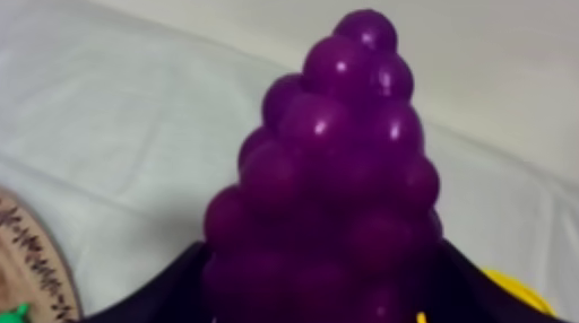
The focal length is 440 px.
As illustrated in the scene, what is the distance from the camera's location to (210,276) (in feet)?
0.354

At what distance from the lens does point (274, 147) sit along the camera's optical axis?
0.341 feet

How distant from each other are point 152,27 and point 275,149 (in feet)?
1.324

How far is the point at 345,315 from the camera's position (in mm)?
100

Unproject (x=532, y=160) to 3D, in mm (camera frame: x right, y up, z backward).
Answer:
(277, 0, -451)

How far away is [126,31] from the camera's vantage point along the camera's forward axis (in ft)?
1.458

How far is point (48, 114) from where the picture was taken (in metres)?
0.398

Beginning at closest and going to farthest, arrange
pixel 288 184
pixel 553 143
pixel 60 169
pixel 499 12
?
pixel 288 184 < pixel 499 12 < pixel 60 169 < pixel 553 143

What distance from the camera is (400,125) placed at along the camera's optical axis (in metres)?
0.106

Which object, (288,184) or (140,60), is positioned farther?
(140,60)

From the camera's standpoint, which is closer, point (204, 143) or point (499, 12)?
point (499, 12)

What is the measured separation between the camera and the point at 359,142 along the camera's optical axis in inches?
4.07

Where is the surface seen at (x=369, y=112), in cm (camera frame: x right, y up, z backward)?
(2.0, 1.2, -10.7)

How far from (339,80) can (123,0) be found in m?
0.423

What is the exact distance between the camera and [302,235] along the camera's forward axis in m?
0.102

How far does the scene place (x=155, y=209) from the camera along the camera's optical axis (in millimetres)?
382

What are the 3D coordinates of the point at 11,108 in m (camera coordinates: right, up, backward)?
(-0.293, 0.054, -0.394)

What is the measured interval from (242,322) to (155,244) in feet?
0.943

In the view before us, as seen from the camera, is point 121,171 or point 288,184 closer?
point 288,184

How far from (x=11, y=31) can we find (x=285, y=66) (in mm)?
329

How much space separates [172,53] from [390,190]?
0.389m

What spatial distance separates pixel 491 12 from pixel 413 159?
11.40 inches

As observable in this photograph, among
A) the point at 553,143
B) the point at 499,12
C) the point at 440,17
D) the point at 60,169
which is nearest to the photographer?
the point at 499,12
